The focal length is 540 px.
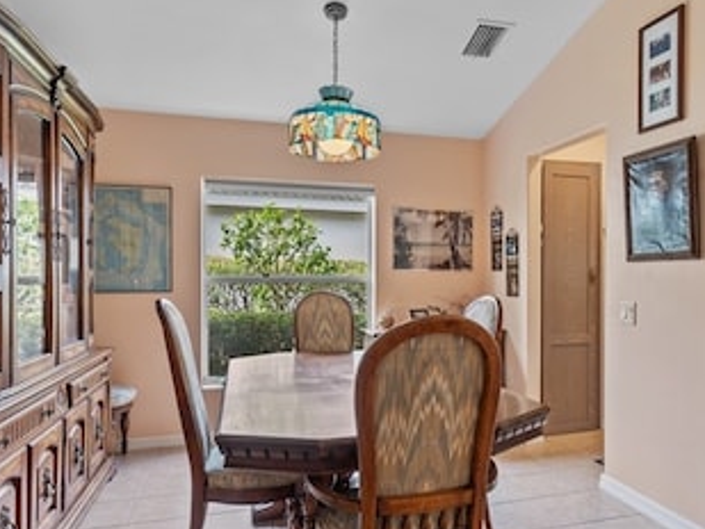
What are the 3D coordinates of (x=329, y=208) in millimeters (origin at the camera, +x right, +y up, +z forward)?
(-142, 470, 4710)

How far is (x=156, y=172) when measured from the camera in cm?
436

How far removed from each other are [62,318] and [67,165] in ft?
2.74

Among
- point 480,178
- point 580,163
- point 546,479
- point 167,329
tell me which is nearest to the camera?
point 167,329

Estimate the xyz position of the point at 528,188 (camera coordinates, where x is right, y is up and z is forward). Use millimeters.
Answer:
(1371, 578, 4001)

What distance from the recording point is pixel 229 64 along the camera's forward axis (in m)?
3.73

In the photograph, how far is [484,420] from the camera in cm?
148

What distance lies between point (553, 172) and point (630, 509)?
2.45m

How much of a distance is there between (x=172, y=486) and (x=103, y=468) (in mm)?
434

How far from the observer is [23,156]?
8.45 feet

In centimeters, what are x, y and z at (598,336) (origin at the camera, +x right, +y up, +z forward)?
(200, -58, 410)

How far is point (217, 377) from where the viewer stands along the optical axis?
179 inches

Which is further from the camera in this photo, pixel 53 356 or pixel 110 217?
pixel 110 217

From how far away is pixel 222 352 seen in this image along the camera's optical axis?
4.58 metres

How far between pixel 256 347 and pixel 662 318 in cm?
312

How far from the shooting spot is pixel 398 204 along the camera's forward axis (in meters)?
4.68

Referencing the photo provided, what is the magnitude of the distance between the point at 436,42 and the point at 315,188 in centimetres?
160

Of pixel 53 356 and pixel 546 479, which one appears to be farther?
pixel 546 479

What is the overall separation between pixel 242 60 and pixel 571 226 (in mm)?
2657

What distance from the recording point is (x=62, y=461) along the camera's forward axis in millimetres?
2752

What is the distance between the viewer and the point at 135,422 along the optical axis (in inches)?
169

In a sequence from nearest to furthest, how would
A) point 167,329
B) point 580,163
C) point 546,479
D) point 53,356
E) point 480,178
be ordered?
point 167,329 < point 53,356 < point 546,479 < point 580,163 < point 480,178
